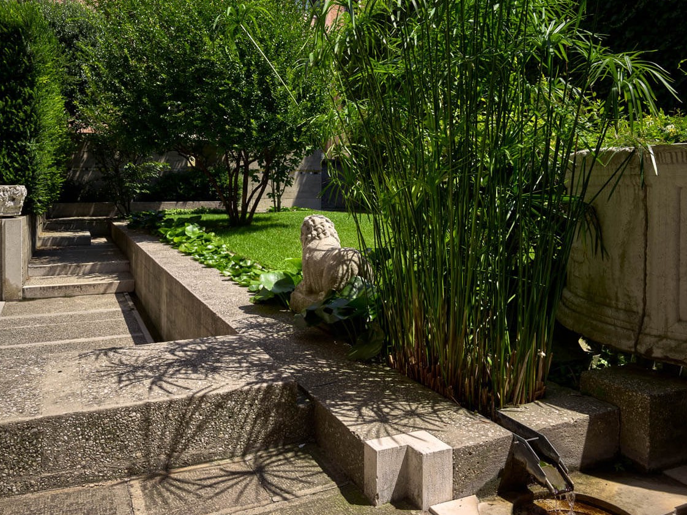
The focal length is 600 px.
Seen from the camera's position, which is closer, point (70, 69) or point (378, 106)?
point (378, 106)

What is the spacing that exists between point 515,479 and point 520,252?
2.84 ft

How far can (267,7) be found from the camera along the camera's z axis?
9283 mm

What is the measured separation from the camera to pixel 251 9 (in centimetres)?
271

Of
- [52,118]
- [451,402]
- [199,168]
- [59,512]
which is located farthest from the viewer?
[199,168]

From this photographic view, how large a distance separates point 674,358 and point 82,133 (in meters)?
16.0

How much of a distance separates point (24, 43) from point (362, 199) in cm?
710

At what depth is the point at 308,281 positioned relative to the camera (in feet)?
12.8

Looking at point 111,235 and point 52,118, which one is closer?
point 52,118

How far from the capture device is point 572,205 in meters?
2.52

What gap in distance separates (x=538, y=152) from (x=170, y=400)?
1.77m

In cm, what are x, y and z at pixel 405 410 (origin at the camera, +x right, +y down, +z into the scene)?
(25, 62, 244)

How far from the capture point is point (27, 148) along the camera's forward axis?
8041 mm

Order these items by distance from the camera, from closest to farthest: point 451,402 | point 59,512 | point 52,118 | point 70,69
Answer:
point 59,512, point 451,402, point 52,118, point 70,69

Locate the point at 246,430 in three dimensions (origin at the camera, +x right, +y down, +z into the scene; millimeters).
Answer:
(-411, 729, 2534)

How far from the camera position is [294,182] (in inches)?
718

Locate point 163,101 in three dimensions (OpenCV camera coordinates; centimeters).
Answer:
(-293, -254, 976)

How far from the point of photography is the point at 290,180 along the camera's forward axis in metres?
11.4

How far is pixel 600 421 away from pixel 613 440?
13 cm

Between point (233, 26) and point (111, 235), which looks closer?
point (233, 26)

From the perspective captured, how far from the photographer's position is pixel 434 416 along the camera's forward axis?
93.6 inches

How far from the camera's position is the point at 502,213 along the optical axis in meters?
2.30

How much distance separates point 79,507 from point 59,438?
268mm
